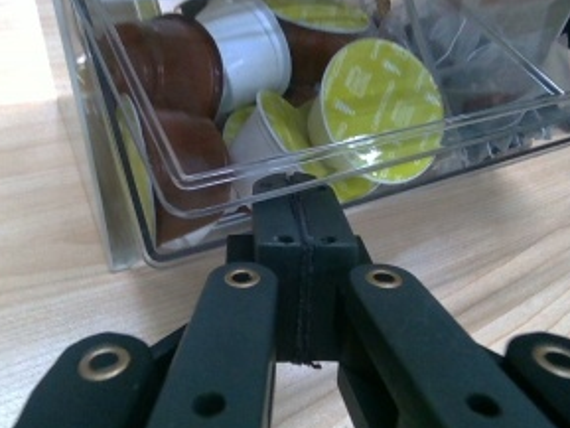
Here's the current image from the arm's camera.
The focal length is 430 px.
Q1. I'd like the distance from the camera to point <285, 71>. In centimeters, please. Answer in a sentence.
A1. I'd estimate 17.7cm.

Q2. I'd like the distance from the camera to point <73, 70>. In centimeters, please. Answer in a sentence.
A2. I'd estimate 12.7cm.

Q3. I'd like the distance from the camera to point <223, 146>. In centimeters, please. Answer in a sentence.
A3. I'd estimate 14.3cm.

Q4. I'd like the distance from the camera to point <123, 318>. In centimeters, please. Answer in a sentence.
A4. I'd estimate 17.9cm.

